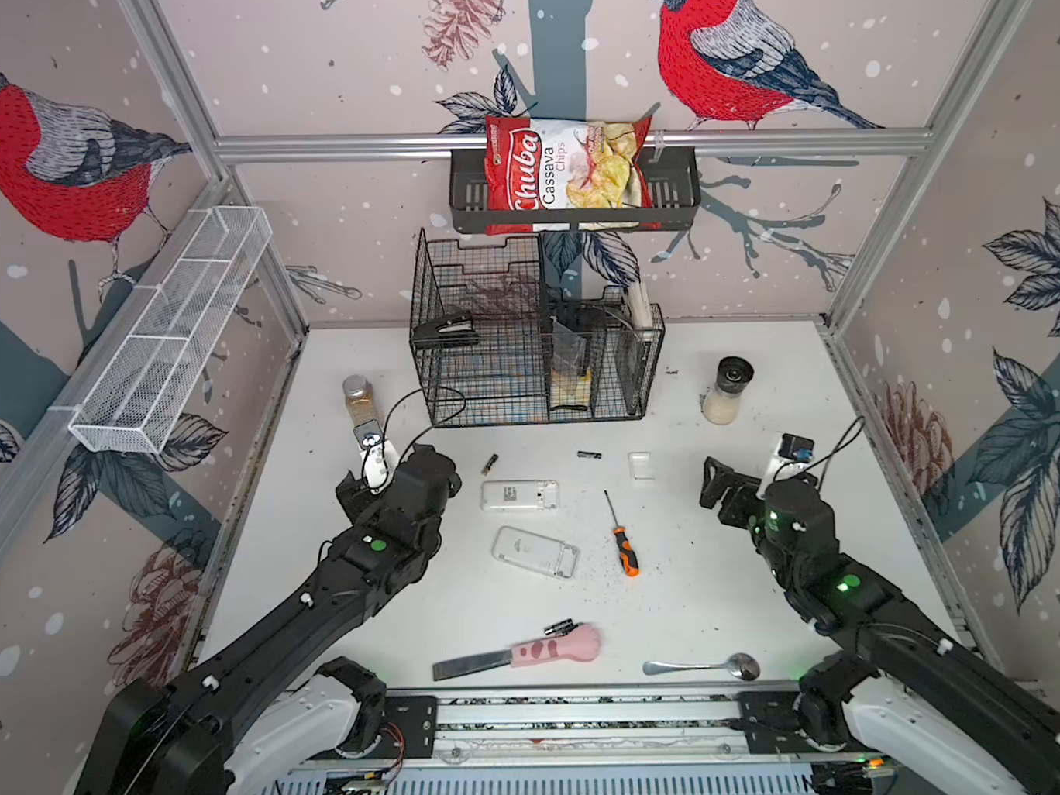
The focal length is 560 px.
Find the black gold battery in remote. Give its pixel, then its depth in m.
(562, 628), 0.824 m
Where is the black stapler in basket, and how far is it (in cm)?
(447, 332), 90.2 cm
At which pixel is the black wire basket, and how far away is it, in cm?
(483, 340), 89.0 cm
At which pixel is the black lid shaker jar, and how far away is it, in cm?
(733, 374), 99.2 cm
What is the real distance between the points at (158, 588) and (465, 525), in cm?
45.4
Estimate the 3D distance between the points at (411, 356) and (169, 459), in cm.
39.8
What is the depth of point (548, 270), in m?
1.181
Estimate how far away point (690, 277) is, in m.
1.204
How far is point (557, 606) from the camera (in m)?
0.855
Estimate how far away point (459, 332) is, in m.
0.918
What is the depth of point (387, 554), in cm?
59.3
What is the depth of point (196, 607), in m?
0.902
